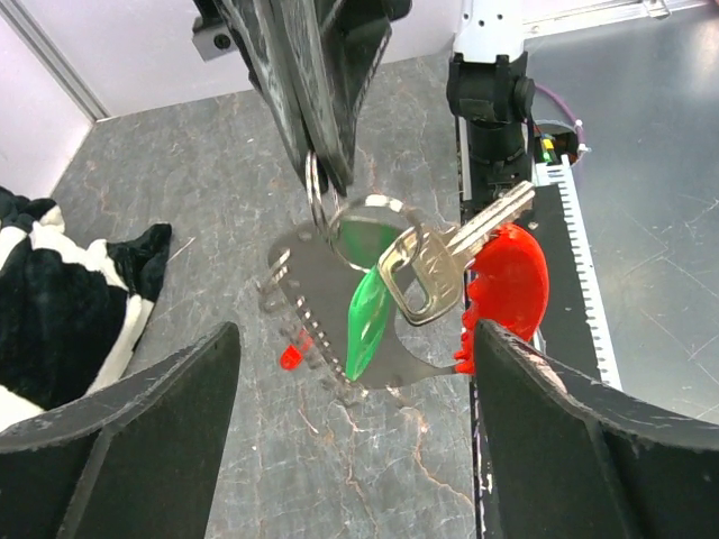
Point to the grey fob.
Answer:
(320, 294)

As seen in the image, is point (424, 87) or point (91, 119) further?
point (91, 119)

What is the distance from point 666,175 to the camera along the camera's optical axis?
541 mm

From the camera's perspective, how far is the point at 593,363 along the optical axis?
44.0 centimetres

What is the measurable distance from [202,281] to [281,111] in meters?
0.549

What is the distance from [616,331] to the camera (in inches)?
17.83

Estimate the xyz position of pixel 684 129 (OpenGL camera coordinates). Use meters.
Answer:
(0.386, 0.166, -0.571)

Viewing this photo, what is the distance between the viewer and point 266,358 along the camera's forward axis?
1.763 ft

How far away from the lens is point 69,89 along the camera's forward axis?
935 millimetres

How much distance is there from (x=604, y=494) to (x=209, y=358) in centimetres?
8.9

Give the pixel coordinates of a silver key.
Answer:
[429,270]

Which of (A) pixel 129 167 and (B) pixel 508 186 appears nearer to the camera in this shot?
(B) pixel 508 186

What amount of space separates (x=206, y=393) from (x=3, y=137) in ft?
3.017

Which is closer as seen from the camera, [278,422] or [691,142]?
[278,422]

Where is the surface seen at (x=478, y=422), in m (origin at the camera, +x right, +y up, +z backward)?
(0.108, -0.140, -0.440)

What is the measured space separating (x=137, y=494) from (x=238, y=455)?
0.433 metres

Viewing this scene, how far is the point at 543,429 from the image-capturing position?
0.302 ft

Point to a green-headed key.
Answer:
(366,314)

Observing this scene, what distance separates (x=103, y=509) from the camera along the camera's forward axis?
0.071m

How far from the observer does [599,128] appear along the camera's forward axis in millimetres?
608
